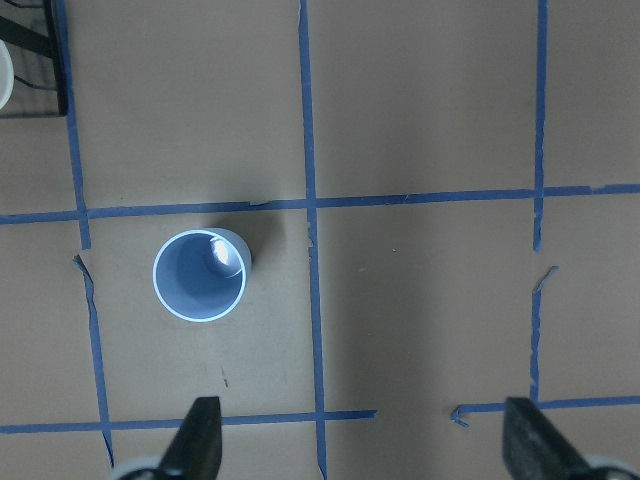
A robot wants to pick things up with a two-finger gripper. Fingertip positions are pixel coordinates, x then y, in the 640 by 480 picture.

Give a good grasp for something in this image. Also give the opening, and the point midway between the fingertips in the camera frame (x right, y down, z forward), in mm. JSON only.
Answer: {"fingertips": [[173, 232], [237, 307]], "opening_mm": 90, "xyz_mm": [-107, 26, 424]}

